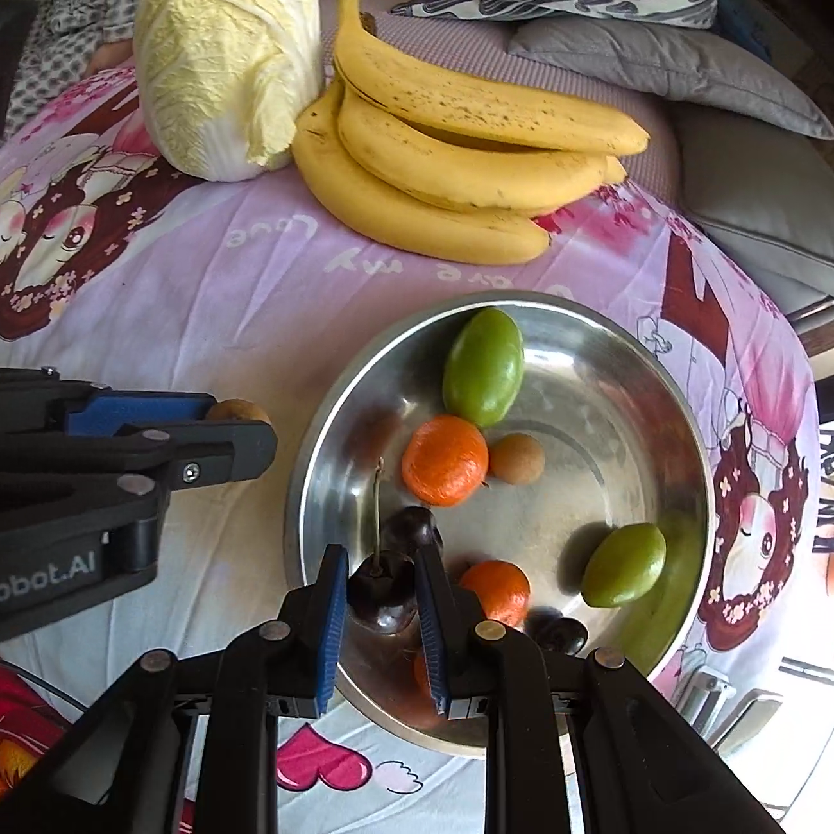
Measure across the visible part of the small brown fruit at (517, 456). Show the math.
Actual span: about 2.5 cm
Edges: (517, 433), (517, 484)
Span in the image = 484 - 433 = 51 px
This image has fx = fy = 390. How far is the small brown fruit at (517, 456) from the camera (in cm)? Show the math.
Distance = focal length * actual span / span in the image = 390 * 2.5 / 51 = 19.1 cm
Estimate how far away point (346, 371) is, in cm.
16.9
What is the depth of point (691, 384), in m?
0.214
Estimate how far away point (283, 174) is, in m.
0.216
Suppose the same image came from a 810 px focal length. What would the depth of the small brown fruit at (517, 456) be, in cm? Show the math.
Distance = focal length * actual span / span in the image = 810 * 2.5 / 51 = 39.7 cm
